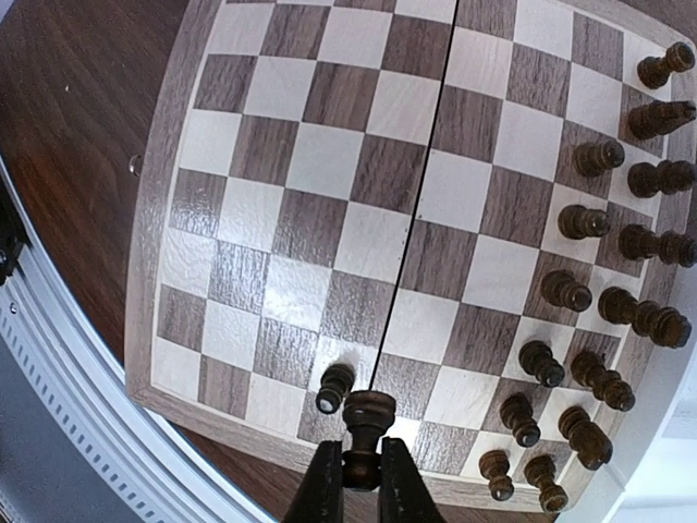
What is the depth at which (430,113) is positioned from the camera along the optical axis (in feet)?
0.489

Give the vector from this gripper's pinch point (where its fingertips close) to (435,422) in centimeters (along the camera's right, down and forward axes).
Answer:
(3.8, 2.5, 7.2)

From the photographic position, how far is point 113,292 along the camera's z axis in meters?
0.212

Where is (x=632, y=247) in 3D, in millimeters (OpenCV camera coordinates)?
(127, -5, 135)

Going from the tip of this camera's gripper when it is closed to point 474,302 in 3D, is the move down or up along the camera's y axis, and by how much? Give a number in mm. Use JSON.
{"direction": "up", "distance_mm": 35}

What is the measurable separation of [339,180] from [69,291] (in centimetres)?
22.3

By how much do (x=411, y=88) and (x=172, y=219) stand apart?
5.18 inches

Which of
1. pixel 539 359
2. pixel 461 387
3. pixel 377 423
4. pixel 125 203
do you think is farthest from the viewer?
pixel 125 203

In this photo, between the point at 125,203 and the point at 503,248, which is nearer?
the point at 503,248

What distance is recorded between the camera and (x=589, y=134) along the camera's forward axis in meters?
0.140

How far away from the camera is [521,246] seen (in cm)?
15.0

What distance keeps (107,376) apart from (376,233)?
22.4cm

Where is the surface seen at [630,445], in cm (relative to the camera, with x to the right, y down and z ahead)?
(15.6, 10.5, 14.9)

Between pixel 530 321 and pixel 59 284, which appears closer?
pixel 530 321

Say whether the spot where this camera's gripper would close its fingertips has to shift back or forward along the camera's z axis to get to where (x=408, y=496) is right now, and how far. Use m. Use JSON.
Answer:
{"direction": "back", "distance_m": 0.028}

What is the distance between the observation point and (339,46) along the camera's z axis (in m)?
0.151

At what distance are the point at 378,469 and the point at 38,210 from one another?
303 mm

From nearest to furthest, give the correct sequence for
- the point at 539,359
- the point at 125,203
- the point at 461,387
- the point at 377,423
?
1. the point at 377,423
2. the point at 539,359
3. the point at 461,387
4. the point at 125,203

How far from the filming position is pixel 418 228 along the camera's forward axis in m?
0.155

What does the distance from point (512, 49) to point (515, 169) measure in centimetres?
5.8

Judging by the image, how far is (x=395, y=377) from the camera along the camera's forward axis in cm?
16.4

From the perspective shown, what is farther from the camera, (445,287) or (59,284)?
(59,284)

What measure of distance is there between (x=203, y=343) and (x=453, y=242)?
133mm

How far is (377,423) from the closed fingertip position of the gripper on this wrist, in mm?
11

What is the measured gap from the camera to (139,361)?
186mm

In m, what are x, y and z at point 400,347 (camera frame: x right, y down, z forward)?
(0.021, 0.040, 0.162)

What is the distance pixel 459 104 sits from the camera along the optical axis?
0.147 metres
